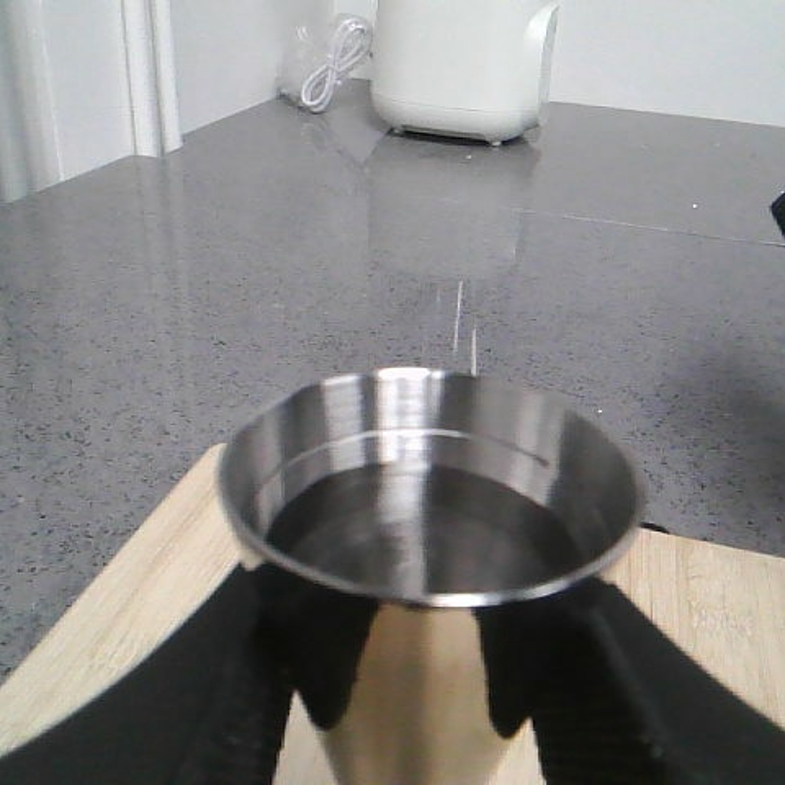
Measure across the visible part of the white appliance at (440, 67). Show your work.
Real span ≈ 20.5 cm
Opposite edges: (376, 65), (549, 73)
Span in the image = √((549 − 376)² + (73 − 65)²) = 173 px
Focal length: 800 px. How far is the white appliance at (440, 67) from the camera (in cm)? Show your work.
Distance from the camera = focal length × real span / span in the image = 800 × 20.5 / 173 = 94.8 cm
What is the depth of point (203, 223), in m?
0.654
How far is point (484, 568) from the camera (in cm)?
10.6
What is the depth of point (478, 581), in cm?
10.5
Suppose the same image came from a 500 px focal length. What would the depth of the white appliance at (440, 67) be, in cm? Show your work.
Distance from the camera = focal length × real span / span in the image = 500 × 20.5 / 173 = 59.2 cm
